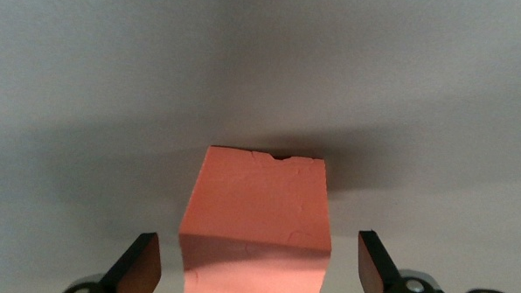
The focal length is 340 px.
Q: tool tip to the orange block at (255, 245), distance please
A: Approximately 2.7 cm
